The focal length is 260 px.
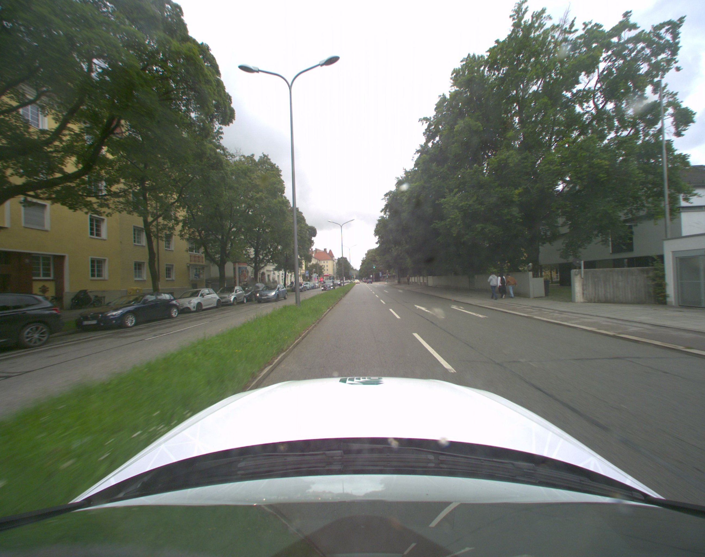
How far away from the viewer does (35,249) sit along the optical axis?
1592 centimetres

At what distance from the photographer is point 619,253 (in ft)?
70.6

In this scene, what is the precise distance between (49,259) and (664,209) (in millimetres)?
37927

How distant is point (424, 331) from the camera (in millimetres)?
7628

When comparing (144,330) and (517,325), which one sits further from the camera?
(144,330)

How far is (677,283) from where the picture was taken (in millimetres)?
11628

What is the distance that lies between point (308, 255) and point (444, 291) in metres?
31.5

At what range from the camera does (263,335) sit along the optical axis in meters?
5.45

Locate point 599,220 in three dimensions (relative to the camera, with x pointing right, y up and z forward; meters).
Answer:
(12.58, 2.92, 13.73)

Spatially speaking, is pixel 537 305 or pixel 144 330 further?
pixel 537 305

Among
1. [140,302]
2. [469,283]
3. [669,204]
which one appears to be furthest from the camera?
[469,283]

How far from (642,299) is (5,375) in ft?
71.5

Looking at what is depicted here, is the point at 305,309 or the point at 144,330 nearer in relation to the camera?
the point at 305,309

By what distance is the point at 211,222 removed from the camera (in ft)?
72.8

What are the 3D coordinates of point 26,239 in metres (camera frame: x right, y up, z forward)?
(-19.49, 2.18, 15.54)

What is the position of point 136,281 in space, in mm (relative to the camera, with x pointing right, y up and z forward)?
(-19317, -366, 23080)

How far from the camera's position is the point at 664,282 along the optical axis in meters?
12.0

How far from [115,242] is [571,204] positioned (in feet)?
106

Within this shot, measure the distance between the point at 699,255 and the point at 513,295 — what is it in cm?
741

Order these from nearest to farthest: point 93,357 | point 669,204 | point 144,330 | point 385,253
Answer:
point 93,357
point 144,330
point 669,204
point 385,253

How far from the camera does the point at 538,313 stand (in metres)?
10.5

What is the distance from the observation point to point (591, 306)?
1118 cm

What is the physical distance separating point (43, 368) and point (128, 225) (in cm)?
2218
